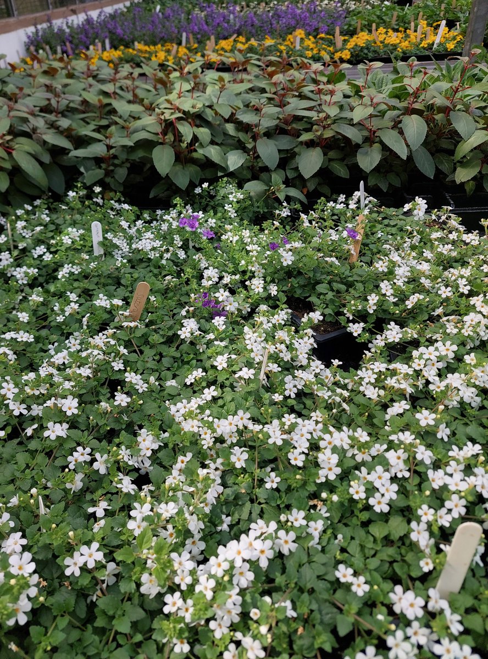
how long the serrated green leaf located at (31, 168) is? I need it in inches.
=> 3.3 inches.
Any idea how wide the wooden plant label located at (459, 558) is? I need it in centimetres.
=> 2.0 centimetres.
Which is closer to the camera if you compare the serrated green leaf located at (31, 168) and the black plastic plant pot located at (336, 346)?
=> The black plastic plant pot.
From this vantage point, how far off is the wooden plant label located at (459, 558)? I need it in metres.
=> 0.545 metres.
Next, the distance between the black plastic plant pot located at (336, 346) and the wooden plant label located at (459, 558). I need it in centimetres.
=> 34.6 centimetres.
